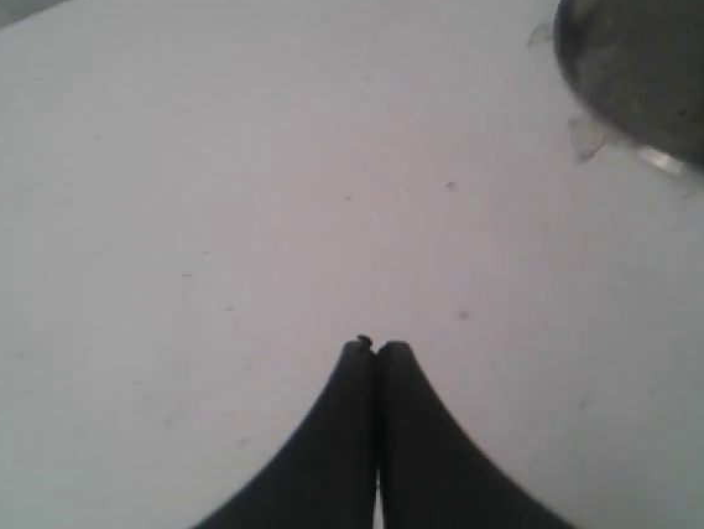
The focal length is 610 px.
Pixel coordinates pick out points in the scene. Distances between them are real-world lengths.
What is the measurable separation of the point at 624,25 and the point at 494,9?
8.6cm

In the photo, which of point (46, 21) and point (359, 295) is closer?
point (359, 295)

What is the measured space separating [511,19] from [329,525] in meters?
0.36

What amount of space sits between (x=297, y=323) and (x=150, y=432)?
0.07 meters

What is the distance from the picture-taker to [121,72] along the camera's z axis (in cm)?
47.4

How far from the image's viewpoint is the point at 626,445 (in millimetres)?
200

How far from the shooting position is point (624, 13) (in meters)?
0.32

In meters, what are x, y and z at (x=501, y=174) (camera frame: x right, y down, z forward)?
(0.071, -0.043, 0.287)

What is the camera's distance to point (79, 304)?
31.3cm

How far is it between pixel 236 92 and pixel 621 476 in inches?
12.65

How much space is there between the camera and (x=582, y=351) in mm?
222

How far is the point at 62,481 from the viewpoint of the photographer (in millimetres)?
248

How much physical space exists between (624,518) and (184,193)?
266mm

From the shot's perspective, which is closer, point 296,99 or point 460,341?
point 460,341

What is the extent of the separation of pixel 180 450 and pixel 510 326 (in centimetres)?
13.6

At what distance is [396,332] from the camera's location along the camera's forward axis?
24.9cm

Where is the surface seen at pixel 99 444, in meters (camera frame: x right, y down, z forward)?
(-0.101, 0.071, 0.255)

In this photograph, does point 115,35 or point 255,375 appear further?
point 115,35

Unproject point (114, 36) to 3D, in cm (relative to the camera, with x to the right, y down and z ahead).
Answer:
(-20.5, -19.7, 52.4)

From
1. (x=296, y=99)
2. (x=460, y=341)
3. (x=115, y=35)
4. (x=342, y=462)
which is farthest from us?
(x=115, y=35)

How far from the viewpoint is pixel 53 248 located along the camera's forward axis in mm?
350

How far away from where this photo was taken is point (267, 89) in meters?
0.40

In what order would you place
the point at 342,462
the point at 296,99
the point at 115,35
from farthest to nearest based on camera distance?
the point at 115,35, the point at 296,99, the point at 342,462
